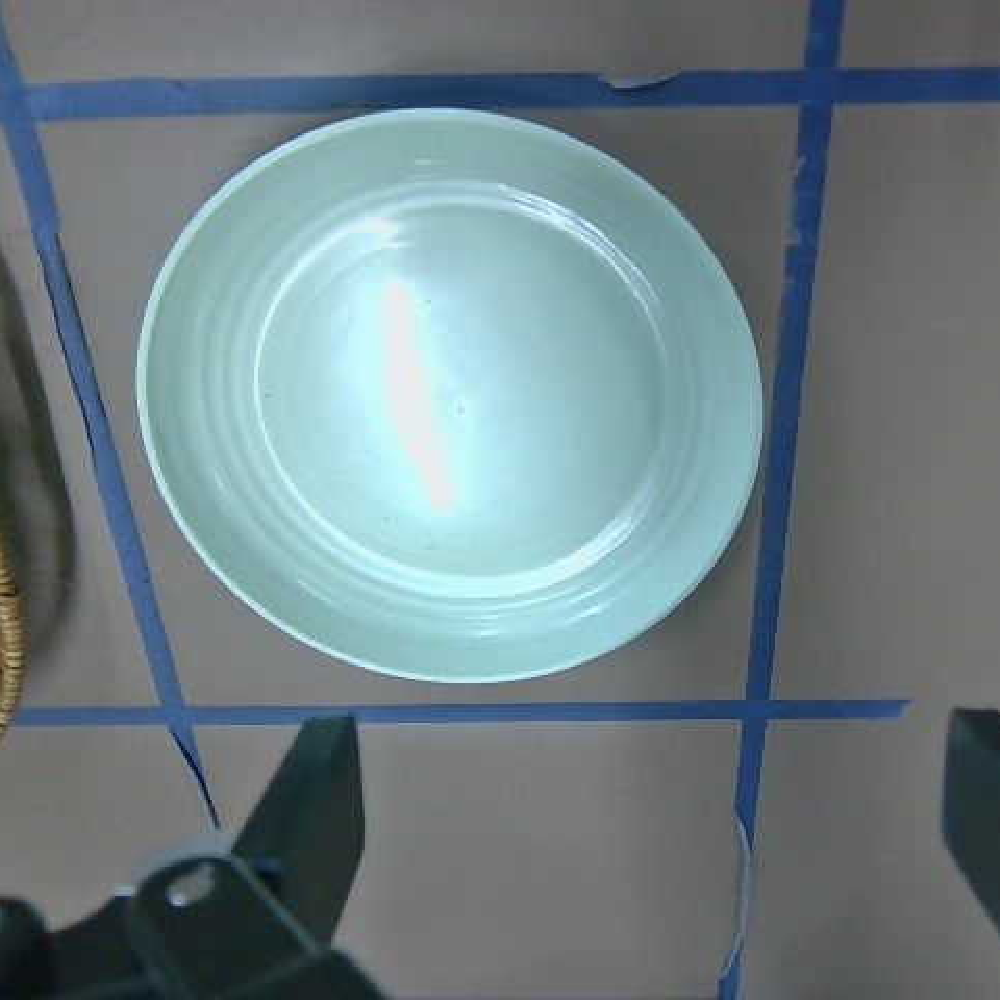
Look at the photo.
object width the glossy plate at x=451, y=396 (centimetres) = 19.2
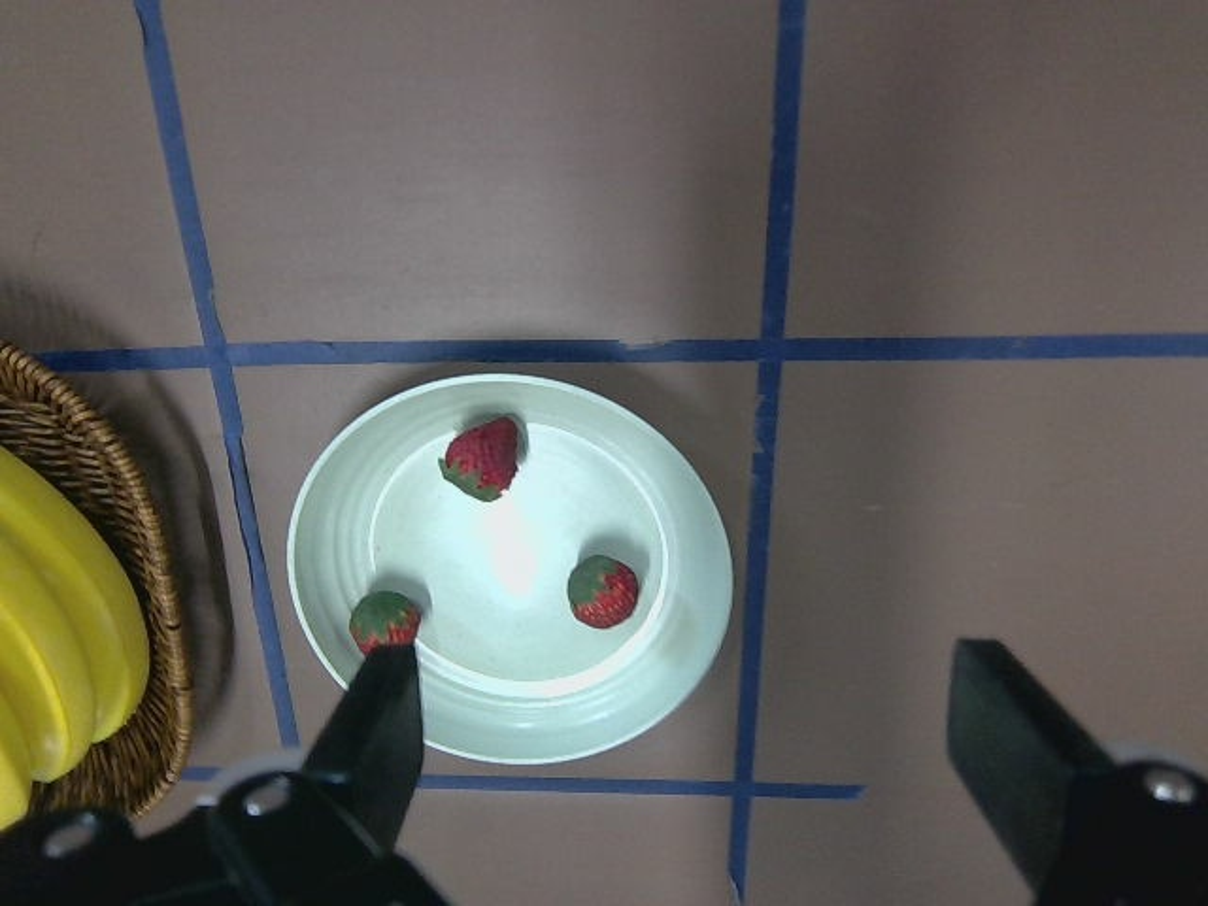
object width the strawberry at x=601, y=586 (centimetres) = 3.0
